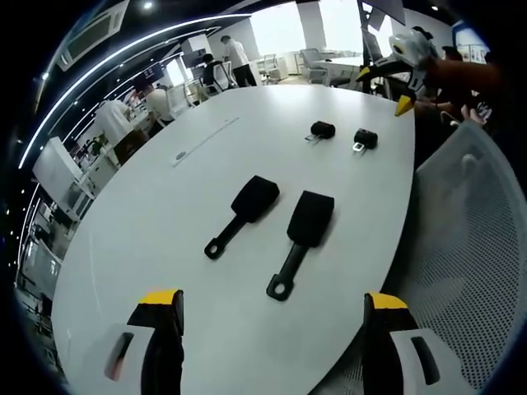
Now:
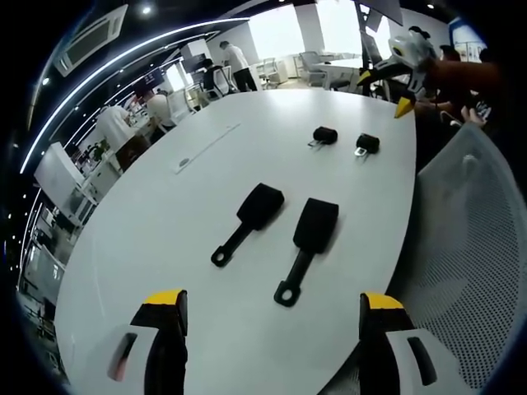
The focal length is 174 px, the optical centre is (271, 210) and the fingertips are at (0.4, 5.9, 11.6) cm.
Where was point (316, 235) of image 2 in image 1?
[311, 228]
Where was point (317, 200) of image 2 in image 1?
[312, 193]
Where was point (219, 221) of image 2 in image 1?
[215, 215]
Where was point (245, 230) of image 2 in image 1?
[239, 222]
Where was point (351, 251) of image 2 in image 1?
[346, 245]
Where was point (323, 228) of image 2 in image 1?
[318, 221]
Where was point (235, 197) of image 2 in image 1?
[230, 190]
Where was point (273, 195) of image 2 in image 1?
[268, 187]
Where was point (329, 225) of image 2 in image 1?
[324, 218]
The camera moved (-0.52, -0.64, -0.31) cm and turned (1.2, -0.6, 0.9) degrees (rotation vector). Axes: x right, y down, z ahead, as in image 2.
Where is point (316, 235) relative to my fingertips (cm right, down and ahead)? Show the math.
Same point in image 1: (311, 228)
Lens distortion: small
Without the rotation = (311, 228) rotated by (-1.2, 0.6, -0.9) degrees = (313, 231)
Shift in y = 231 − 235 = -4 px, too small to triangulate
Depth by eye ≈ 22.5 cm
Right of the camera ≈ 6.1 cm
Down from the camera ≈ 3.4 cm
From the fingertips = (right, down, depth) − fingertips = (6.1, 3.4, 22.5) − (0.4, 5.9, 11.6) = (5.7, -2.5, 10.9) cm
Between the fingers? no
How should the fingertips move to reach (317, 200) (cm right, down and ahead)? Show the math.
Same point in image 1: (312, 193)
Lens distortion: small
Without the rotation = (312, 193) rotated by (-1.2, 0.6, -0.9) degrees = (314, 196)
Shift in y = 196 − 200 = -4 px, too small to triangulate
Depth by eye ≈ 25.4 cm
Right of the camera ≈ 6.9 cm
Down from the camera ≈ -1.5 cm
From the fingertips = (right, down, depth) − fingertips = (6.9, -1.5, 25.4) − (0.4, 5.9, 11.6) = (6.5, -7.4, 13.8) cm
Between the fingers? no
